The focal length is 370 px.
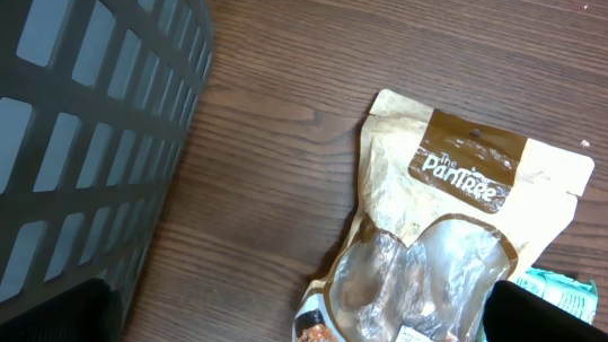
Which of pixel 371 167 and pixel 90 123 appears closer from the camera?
pixel 90 123

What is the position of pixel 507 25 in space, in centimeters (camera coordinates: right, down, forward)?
(16.7, -12.0, 30.6)

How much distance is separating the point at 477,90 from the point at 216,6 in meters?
0.229

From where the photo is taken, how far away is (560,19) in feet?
1.003

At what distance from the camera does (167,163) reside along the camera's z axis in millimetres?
268

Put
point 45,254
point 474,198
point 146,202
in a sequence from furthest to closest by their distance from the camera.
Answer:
point 474,198 → point 146,202 → point 45,254

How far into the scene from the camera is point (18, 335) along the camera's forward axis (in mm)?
62

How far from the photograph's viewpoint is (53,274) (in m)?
0.154

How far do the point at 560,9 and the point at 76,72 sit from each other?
356mm

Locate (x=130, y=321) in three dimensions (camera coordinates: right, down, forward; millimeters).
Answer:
(-146, 126, 299)

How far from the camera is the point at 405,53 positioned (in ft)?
1.000

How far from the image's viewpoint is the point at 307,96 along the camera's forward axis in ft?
0.997

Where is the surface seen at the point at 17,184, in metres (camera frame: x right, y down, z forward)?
(-0.094, 0.004, 0.116)

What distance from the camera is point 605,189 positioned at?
30.1 centimetres

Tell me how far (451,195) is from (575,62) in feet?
0.528

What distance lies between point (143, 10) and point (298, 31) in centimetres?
16.6

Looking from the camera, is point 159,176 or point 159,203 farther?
point 159,203

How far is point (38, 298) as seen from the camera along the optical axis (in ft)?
0.483

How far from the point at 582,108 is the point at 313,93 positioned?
219 millimetres

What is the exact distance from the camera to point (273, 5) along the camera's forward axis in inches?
12.07

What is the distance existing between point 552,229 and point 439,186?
8.4cm

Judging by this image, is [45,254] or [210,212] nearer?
[45,254]

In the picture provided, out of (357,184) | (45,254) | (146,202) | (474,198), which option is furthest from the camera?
(357,184)
